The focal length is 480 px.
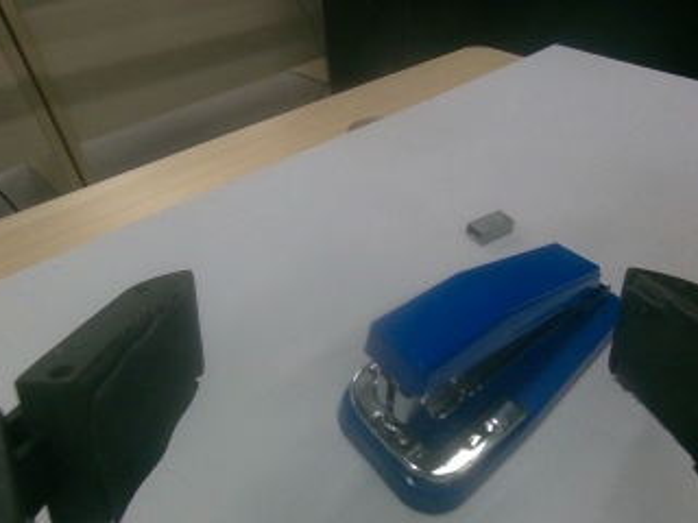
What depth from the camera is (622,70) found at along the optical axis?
43.5cm

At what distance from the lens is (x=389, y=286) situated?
0.782 feet

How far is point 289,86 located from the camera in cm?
162.9

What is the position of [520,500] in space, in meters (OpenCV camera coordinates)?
(0.059, 0.082, 0.159)

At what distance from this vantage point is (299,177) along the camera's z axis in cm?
31.5

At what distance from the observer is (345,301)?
0.759 feet

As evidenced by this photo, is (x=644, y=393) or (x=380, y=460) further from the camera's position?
(x=380, y=460)

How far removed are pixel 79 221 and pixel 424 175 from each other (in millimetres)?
234

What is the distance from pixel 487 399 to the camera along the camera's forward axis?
16.9 cm

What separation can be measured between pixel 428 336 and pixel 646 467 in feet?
0.332

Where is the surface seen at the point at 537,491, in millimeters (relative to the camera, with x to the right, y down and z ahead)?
(65, 80, 161)

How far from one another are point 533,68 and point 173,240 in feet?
1.212

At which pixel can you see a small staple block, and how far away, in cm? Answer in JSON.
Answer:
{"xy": [489, 225], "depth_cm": 26.1}

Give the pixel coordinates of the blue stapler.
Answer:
(485, 362)

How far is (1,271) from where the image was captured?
28.7cm

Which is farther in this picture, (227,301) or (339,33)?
(339,33)

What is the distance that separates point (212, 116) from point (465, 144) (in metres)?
1.313

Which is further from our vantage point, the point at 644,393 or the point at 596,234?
the point at 596,234

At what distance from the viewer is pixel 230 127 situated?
4.928ft
